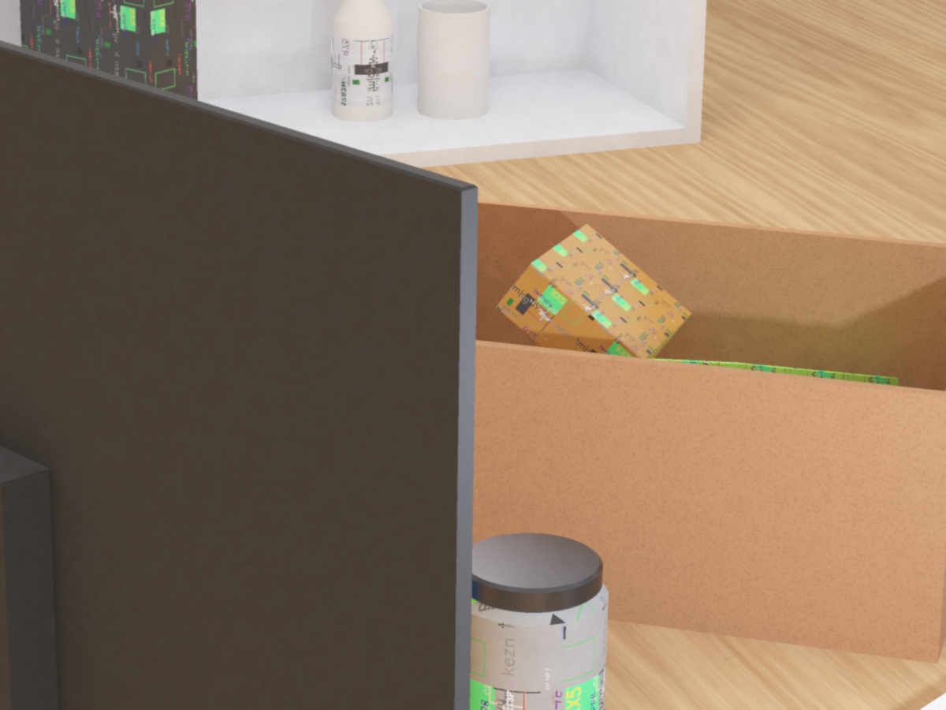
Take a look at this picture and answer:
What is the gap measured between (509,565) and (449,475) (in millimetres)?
551

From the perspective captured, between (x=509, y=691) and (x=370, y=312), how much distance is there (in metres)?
0.562

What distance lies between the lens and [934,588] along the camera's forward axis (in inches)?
66.00

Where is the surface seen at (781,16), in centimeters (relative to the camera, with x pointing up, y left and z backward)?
(40.0, -36.5, -333.6)

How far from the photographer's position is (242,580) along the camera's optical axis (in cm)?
113.6

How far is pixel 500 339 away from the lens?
2.023 metres

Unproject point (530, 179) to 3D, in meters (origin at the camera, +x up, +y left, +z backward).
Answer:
(0.166, -0.054, -2.665)

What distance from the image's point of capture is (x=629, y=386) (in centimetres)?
168.9

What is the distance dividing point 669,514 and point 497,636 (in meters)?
0.197

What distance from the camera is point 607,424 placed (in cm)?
170.1

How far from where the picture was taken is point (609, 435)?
5.588 feet

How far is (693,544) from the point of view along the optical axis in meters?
1.711

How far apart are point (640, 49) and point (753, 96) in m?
0.167

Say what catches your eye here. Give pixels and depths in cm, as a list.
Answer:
- jar (538,624): 154.7 cm

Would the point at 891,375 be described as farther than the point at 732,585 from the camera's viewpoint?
Yes

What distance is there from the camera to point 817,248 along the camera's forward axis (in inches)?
76.19

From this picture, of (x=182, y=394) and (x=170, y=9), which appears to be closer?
(x=182, y=394)

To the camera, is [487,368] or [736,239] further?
[736,239]
